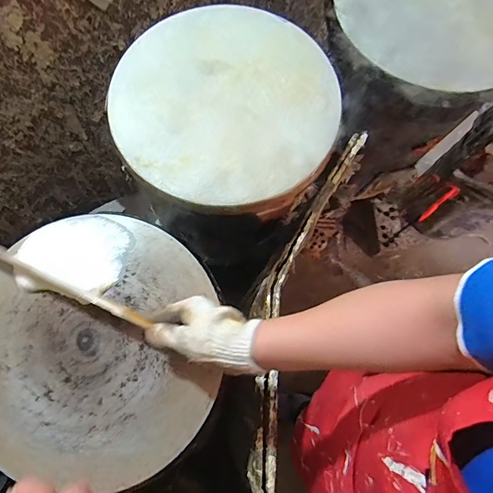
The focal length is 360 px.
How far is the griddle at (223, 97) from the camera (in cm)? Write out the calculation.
Edges: (106, 109), (341, 109)
Actual size ~ 39.0 cm
Size in pixels = 341 - 106 = 235 px
Distance from the camera = focal length * actual size / size in pixels = 360 * 39.0 / 235 = 59.7 cm
